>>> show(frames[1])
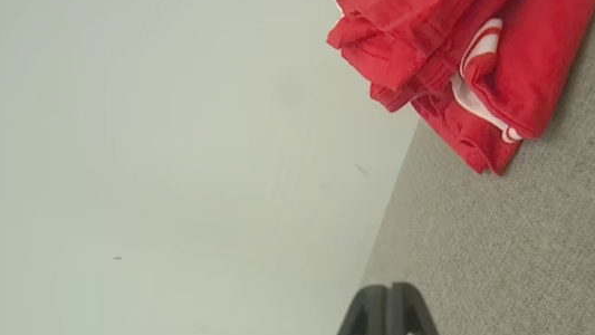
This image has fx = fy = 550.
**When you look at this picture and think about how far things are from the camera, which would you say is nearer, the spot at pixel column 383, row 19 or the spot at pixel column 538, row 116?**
the spot at pixel column 538, row 116

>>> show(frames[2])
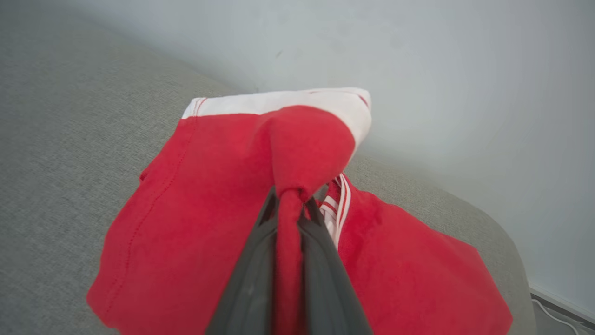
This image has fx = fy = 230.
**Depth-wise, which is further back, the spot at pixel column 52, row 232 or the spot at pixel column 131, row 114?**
the spot at pixel column 131, row 114

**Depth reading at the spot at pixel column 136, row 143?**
approx. 0.150 metres

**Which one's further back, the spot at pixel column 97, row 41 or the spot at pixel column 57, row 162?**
the spot at pixel column 97, row 41

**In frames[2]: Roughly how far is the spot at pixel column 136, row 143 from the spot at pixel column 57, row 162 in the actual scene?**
approx. 0.043 metres

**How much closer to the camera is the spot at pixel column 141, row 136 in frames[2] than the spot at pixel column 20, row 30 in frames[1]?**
0.404 metres

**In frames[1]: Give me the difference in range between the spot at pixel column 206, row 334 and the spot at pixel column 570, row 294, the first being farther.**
approx. 0.512 metres

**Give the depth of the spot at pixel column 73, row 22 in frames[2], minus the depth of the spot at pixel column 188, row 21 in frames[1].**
-0.373 metres

